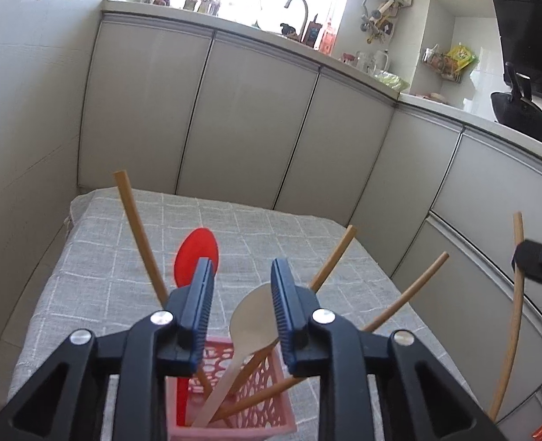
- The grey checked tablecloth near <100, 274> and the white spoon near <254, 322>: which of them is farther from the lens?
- the grey checked tablecloth
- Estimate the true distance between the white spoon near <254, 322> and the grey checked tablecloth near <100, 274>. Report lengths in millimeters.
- about 252 mm
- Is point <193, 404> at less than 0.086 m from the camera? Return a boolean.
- false
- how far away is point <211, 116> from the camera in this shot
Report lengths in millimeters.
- about 835 mm
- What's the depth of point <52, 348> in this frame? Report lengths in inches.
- about 6.9 in
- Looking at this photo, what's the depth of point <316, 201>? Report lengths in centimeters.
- about 113.3 cm
